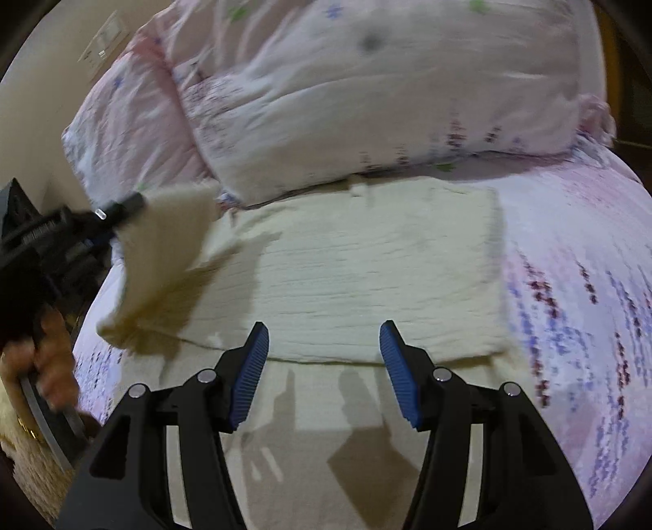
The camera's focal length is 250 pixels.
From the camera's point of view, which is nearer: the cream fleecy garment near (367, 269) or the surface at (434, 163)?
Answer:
The cream fleecy garment near (367, 269) is closer.
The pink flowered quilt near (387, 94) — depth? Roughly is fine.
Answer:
That's 18 cm.
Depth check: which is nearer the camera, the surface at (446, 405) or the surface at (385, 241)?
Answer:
Should be the surface at (446, 405).
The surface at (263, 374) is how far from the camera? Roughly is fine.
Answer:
Estimated at 19 cm.
